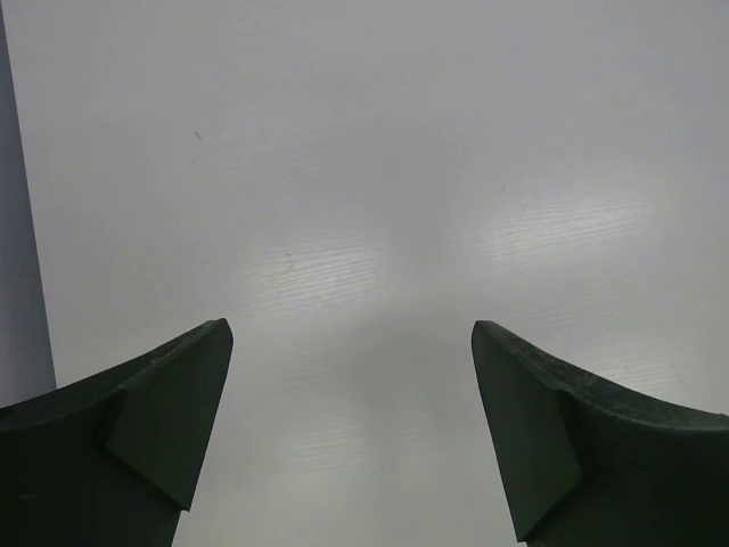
Query: Camera-to-surface at column 128, row 97 range?
A) 4.6 centimeters B) 9.3 centimeters C) 37.7 centimeters D) 18.7 centimeters
Result: C
Query: The surface at column 637, row 108 nearer to the lens than the surface at column 497, row 381?
A) No B) Yes
Result: A
Query: How much distance separates the camera from the surface at column 59, row 364?
A) 56.3 centimeters B) 36.5 centimeters
Result: B
